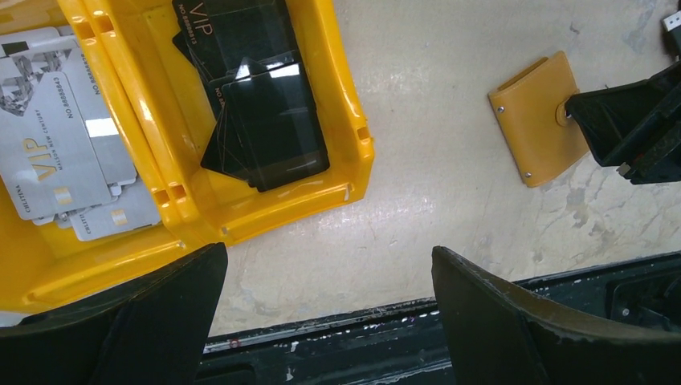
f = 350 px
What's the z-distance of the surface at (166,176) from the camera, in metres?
0.186 m
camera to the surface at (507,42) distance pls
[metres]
0.310 m
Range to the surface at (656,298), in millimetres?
420 mm
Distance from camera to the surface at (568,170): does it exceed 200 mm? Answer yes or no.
yes
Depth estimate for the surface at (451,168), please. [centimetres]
32.3 cm
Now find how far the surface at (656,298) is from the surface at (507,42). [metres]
0.372 m
